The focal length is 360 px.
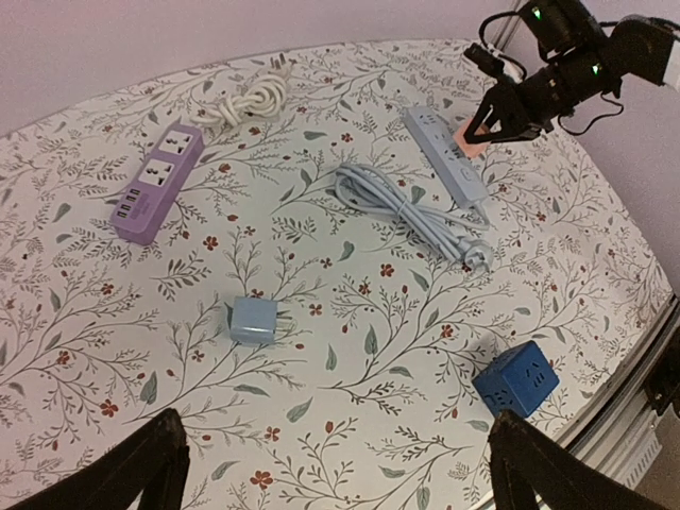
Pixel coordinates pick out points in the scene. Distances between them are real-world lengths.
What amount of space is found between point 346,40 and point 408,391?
1.964 feet

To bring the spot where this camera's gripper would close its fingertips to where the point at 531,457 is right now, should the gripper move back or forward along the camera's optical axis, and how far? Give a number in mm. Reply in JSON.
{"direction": "back", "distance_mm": 23}

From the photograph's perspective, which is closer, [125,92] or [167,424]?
[167,424]

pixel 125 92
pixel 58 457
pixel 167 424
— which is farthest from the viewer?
pixel 125 92

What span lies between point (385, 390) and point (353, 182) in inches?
9.52

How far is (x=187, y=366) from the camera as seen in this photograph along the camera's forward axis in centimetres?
31.9

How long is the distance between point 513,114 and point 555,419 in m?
0.364

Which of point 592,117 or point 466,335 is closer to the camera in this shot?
point 466,335

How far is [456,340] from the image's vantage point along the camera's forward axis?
37.9 cm

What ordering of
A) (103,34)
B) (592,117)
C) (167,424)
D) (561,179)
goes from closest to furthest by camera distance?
(167,424) < (103,34) < (561,179) < (592,117)

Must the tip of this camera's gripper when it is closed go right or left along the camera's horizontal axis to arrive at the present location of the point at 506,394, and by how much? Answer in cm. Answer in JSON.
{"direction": "right", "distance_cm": 16.7}

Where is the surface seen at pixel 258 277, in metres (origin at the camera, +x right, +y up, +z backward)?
(-0.082, -0.030, -0.374)

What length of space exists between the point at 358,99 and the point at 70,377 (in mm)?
535

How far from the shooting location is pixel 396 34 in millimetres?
635

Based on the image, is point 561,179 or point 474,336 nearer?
point 474,336

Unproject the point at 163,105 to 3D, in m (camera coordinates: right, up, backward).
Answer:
(-0.255, 0.211, -0.463)

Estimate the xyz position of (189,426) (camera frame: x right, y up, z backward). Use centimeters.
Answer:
(-13.8, -16.6, -29.3)

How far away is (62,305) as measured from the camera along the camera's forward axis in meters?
0.316

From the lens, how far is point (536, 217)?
19.22 inches

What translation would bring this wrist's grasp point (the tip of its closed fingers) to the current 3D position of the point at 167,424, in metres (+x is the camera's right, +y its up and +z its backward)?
(-0.046, 0.005, 0.010)

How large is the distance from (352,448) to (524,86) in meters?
0.430

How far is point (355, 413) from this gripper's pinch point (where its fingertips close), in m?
0.259

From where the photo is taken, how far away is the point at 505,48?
0.754 meters

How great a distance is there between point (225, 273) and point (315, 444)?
0.641ft

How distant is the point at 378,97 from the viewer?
1.780ft

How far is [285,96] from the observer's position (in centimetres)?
47.7

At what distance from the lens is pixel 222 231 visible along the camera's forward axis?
39.1cm
